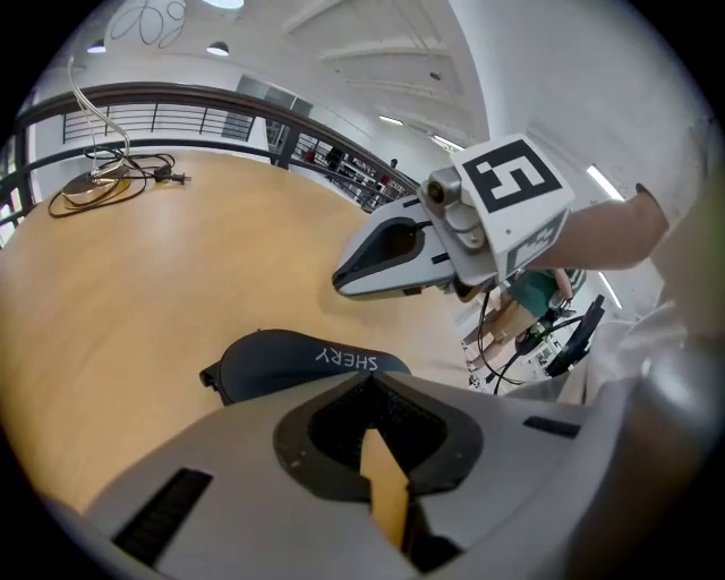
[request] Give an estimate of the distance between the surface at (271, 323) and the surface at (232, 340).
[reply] 0.042 meters.
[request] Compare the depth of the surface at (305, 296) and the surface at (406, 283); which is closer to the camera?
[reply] The surface at (406, 283).
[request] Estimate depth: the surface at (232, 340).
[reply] 0.128 meters.
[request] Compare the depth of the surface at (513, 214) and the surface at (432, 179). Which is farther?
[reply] The surface at (432, 179).
